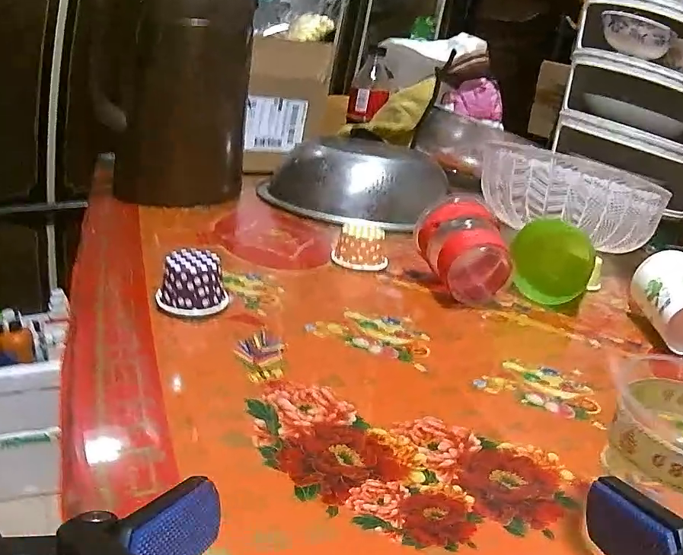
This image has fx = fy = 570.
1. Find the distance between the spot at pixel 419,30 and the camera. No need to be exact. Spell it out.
One hundred thirty-three centimetres
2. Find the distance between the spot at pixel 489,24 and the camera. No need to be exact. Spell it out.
One hundred thirty-nine centimetres
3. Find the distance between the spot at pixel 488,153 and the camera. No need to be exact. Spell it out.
Sixty-three centimetres
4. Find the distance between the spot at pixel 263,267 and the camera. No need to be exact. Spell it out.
Forty-seven centimetres
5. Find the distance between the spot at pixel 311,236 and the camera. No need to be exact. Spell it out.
Fifty-six centimetres
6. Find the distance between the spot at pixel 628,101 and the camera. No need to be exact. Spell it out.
Seventy-three centimetres
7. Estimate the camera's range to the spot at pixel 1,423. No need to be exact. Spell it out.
One hundred centimetres
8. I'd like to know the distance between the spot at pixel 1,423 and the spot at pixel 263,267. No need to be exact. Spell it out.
Eighty-eight centimetres
